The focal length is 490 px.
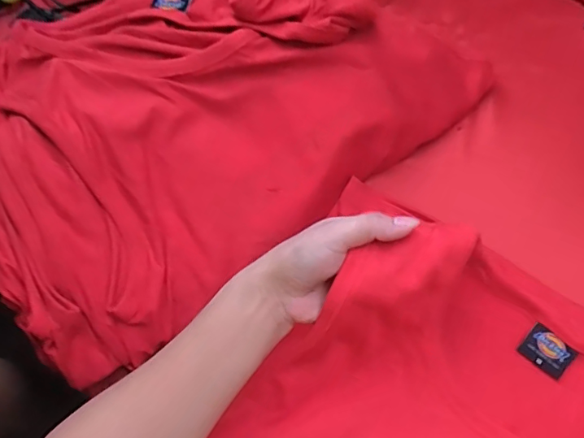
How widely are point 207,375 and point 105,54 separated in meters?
0.320

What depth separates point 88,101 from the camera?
18.29 inches

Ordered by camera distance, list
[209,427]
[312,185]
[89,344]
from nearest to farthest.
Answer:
[209,427], [89,344], [312,185]

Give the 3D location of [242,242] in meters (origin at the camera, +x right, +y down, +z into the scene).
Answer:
(-0.045, 0.025, 0.467)

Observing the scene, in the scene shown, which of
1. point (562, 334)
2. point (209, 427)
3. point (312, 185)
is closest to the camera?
point (209, 427)

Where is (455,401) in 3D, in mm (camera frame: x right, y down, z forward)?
(137, 154, 380)

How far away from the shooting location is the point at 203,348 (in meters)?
0.327

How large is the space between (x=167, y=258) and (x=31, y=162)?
0.135 metres

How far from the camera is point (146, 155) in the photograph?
1.520 ft

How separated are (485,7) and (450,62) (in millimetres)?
166

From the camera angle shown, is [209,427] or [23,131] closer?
[209,427]

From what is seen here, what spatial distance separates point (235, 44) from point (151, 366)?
29.0 cm

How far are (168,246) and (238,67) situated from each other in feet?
0.571

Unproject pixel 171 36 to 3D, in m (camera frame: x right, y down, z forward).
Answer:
(-0.109, -0.163, 0.494)

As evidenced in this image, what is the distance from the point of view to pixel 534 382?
0.377 m

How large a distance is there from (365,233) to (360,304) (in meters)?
0.054

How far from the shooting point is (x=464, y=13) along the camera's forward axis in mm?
630

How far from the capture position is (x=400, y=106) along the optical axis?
49.9 cm

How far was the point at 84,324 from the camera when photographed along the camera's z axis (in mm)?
420

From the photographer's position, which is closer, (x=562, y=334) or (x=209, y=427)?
(x=209, y=427)

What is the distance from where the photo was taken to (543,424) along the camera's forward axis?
0.363 metres

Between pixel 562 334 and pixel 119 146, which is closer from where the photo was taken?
pixel 562 334

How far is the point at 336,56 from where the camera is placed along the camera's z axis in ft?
1.557
